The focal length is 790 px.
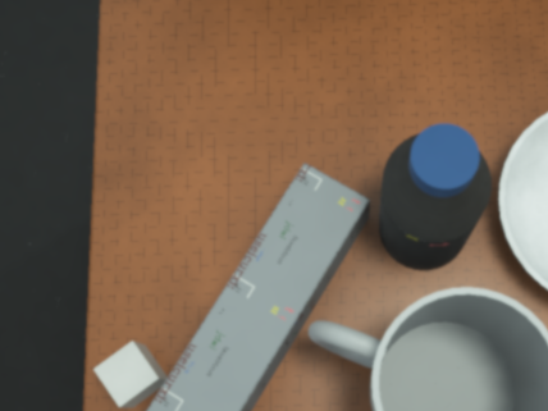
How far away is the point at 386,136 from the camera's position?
479mm

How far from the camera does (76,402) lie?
1.16 metres

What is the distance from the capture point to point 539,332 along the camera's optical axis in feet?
1.10

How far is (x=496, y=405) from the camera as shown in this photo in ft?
1.40

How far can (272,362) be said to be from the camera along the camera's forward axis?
0.42m

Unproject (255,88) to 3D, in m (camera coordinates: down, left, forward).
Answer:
(-0.072, 0.011, 0.497)

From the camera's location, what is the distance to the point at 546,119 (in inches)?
17.20

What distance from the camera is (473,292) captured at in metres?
0.34

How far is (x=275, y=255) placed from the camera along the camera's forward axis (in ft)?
1.40

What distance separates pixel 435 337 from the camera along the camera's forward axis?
1.443 ft
